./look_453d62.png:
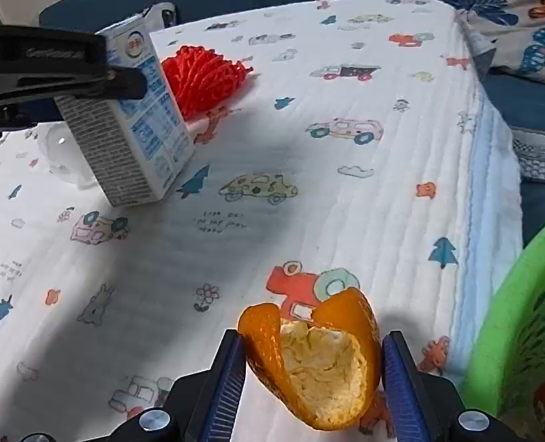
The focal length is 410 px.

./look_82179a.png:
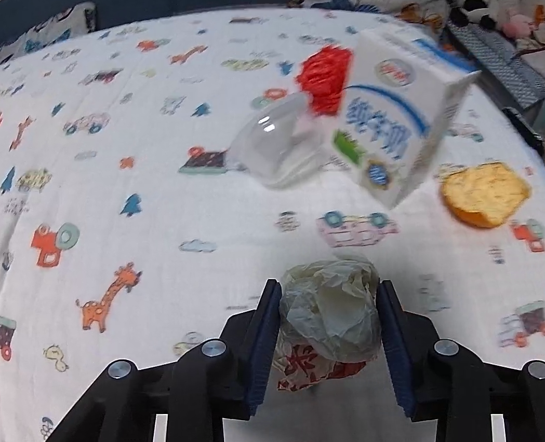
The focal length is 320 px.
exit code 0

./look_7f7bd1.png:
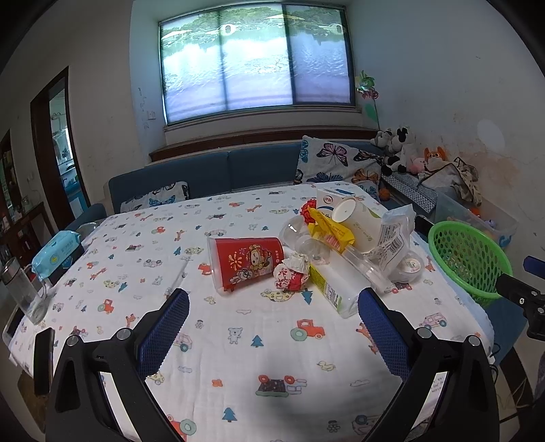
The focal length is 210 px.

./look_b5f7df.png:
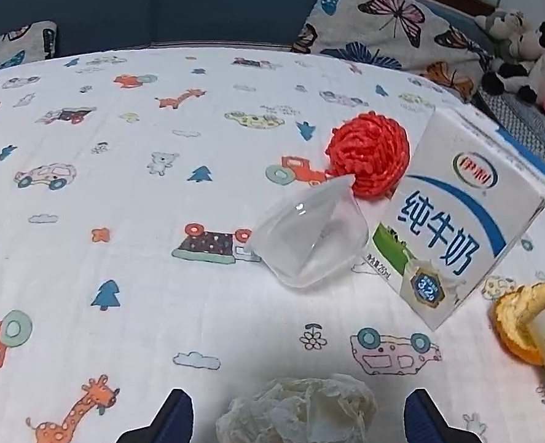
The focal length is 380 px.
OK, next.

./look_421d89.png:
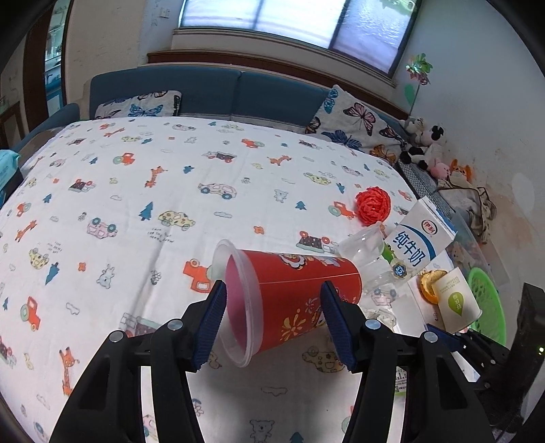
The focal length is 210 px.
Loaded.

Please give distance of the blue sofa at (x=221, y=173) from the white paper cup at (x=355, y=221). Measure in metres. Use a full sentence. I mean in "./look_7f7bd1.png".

Going straight from the blue sofa at (x=221, y=173) to the white paper cup at (x=355, y=221) covers 1.227 m.

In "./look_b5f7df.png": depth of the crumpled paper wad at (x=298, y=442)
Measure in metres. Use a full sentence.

The distance from the camera to the crumpled paper wad at (x=298, y=442) is 0.097 m.

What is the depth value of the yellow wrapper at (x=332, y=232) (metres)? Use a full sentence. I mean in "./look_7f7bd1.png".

The yellow wrapper at (x=332, y=232) lies at roughly 0.315 m from the camera.

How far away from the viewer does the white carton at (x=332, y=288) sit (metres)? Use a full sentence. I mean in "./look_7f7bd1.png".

The estimated depth of the white carton at (x=332, y=288) from the camera is 0.274 m.

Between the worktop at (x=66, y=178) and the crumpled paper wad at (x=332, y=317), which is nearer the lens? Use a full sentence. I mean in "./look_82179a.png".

When the crumpled paper wad at (x=332, y=317) and the worktop at (x=66, y=178) are compared by distance to the camera, the closer is the crumpled paper wad.

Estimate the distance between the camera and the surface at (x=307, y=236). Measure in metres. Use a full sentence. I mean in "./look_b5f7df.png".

The photo places the surface at (x=307, y=236) at a depth of 0.181 m.

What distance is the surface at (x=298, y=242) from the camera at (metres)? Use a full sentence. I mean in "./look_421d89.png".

The surface at (x=298, y=242) lies at roughly 0.250 m from the camera.

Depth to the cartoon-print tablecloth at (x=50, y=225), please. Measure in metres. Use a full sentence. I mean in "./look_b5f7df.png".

The range from the camera to the cartoon-print tablecloth at (x=50, y=225) is 0.211 m.

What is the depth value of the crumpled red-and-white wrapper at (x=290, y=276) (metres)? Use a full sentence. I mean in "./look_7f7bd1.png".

The depth of the crumpled red-and-white wrapper at (x=290, y=276) is 0.294 m.

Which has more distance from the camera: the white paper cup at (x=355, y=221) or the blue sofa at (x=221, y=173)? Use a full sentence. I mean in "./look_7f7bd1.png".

Of the blue sofa at (x=221, y=173) and the white paper cup at (x=355, y=221), the camera is farther from the blue sofa.

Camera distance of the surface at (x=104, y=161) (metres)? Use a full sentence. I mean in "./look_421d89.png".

The surface at (x=104, y=161) appears at a camera distance of 0.265 m.

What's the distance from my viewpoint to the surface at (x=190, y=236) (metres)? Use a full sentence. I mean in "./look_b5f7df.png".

The surface at (x=190, y=236) is at a depth of 0.218 m.

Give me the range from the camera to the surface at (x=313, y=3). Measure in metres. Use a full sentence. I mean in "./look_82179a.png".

The surface at (x=313, y=3) sits 0.888 m from the camera.

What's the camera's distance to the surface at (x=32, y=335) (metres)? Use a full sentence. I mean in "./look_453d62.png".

The distance between the lens and the surface at (x=32, y=335) is 0.208 m.

